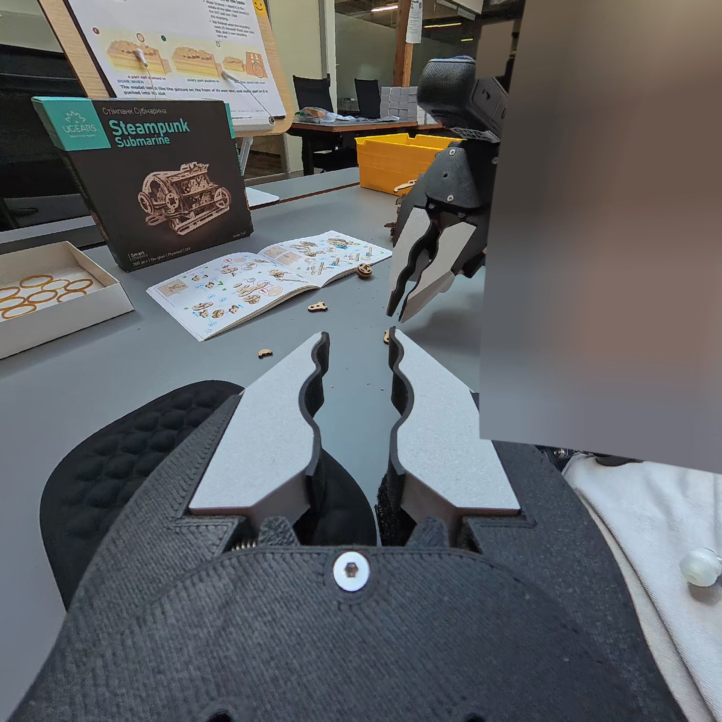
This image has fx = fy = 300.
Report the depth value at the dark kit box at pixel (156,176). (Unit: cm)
36.9 centimetres
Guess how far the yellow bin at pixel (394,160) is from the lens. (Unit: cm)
67.3 centimetres
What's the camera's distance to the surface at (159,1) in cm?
43.8 centimetres
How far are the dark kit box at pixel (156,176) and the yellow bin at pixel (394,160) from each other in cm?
49.5 centimetres
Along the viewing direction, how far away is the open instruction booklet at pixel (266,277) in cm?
36.6 centimetres
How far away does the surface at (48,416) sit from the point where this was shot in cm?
22.1 centimetres
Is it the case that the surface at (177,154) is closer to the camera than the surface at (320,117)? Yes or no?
Yes
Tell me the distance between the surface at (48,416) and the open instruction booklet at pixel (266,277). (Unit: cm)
23.2 centimetres
